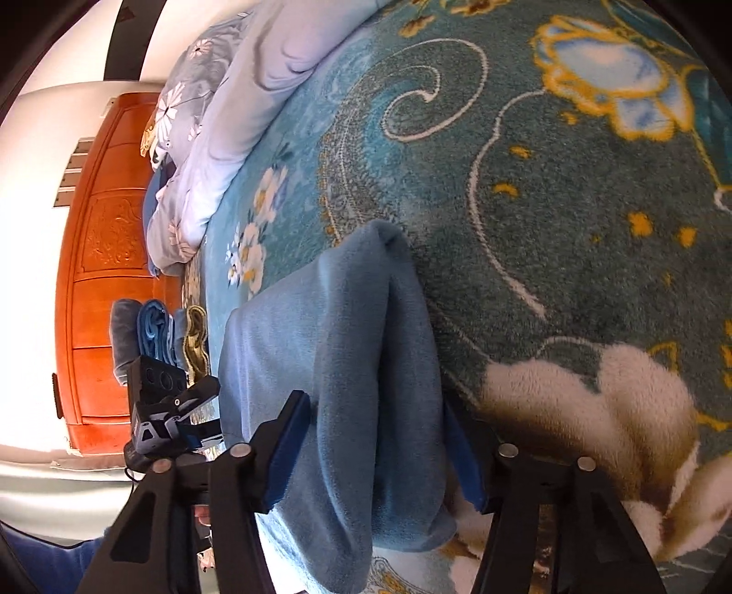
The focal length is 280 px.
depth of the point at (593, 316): 77 millimetres
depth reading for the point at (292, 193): 237 millimetres
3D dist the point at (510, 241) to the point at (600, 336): 52 millimetres
